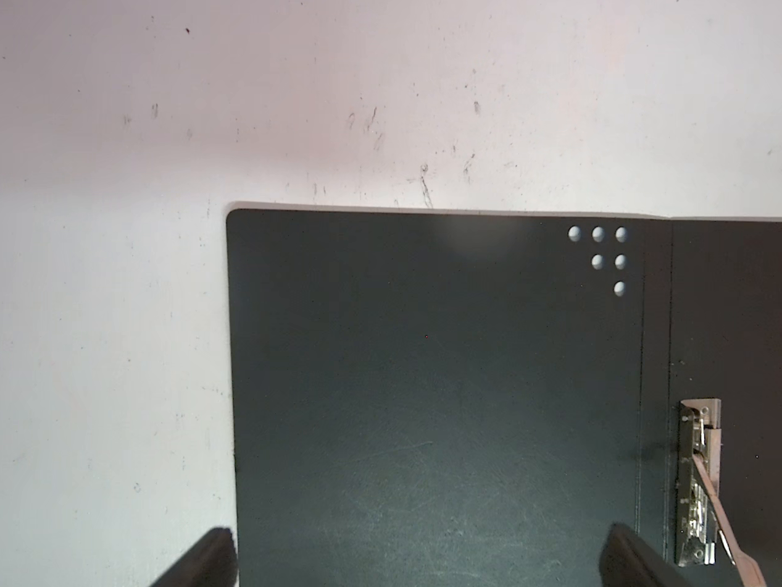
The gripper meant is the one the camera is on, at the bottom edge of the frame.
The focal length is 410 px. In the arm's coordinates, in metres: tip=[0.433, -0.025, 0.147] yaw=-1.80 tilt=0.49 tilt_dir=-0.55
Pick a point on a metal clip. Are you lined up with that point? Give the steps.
Metal clip: at (702, 520)
Going straight down, the gripper lands at: (364, 419)
Offset right in the image ≈ 0.215 m
Offset up in the image ≈ -0.069 m
Image right, in the arm's axes = (cos(yaw), sin(yaw)) = (cos(-1.80), sin(-1.80)) = (-0.227, -0.974)
Image up, in the arm's axes = (-sin(yaw), cos(yaw)) = (0.974, -0.227)
Move = offset right × image right + offset up × image up = 0.215 × (-0.227, -0.974) + (-0.069) × (0.974, -0.227) = (-0.116, -0.194) m
Target = tip + move = (0.433, -0.025) + (-0.116, -0.194) = (0.317, -0.219) m
Length of the move = √((-0.116)² + (-0.194)²) = 0.226 m
Lined up (within 0.02 m)? 0.226 ≥ 0.02, so no
